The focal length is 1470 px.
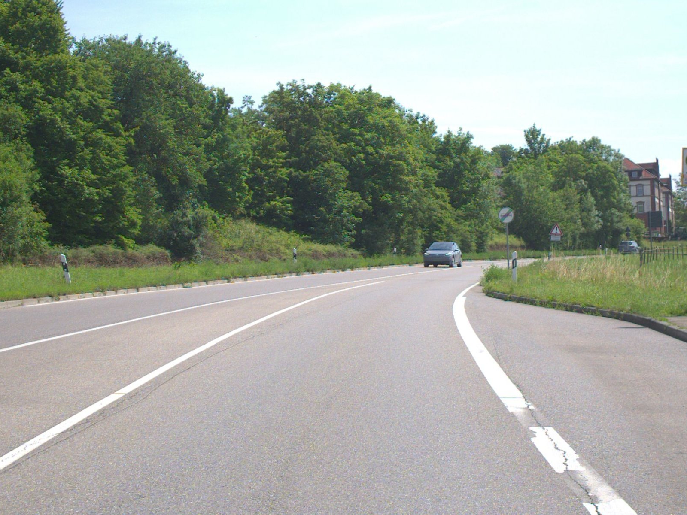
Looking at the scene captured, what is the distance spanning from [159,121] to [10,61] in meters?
8.41

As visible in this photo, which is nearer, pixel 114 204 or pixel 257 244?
pixel 114 204

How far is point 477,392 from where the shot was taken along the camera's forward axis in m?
14.9

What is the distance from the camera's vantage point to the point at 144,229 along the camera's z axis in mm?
65562

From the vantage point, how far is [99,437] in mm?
11425

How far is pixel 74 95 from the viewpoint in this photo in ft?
198

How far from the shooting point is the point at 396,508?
8520 millimetres

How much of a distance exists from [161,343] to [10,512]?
13.3m

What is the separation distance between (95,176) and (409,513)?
52.5m

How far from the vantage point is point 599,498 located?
8896 mm

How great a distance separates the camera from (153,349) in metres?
20.7

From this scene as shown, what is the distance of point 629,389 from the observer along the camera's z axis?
15.3 meters

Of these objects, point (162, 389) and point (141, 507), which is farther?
point (162, 389)

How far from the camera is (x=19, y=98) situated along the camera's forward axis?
56.7 m

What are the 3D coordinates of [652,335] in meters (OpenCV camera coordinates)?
(5.03, 1.27, 24.01)

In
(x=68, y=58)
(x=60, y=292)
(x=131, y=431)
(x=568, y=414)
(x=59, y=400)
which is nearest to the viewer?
(x=131, y=431)

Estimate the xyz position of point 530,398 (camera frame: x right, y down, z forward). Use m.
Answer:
(1.83, 1.37, 14.40)

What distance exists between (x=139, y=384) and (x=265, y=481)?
6.47 metres

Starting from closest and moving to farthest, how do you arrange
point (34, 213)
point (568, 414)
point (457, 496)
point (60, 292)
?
point (457, 496), point (568, 414), point (60, 292), point (34, 213)

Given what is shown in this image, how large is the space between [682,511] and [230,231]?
6661 cm

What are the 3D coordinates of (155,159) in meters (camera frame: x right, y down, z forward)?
(-8.73, -4.50, 68.23)

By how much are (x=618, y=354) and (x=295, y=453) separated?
10.3 metres

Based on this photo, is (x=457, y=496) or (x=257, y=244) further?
(x=257, y=244)
